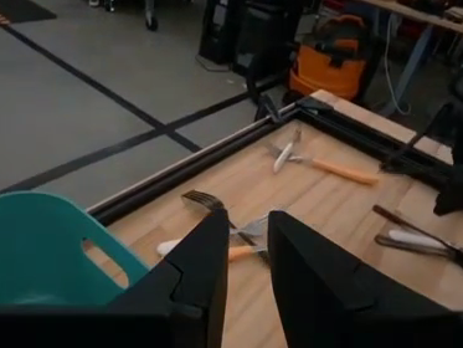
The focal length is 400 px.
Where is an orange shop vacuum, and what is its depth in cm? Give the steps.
Pixel: (329, 67)
Edge pixels: (298, 51), (365, 71)
Size in pixels = √((365 − 298)² + (71 − 51)²) = 70 px
Actual size ≈ 47.4 cm
Depth = focal length × actual size ÷ size in pixels = 400 × 47.4 ÷ 70 = 270.9 cm
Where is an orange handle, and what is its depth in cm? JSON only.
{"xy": [365, 178], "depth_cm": 66.1}
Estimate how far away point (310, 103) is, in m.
0.83
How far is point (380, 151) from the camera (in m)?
0.73
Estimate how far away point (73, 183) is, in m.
1.82
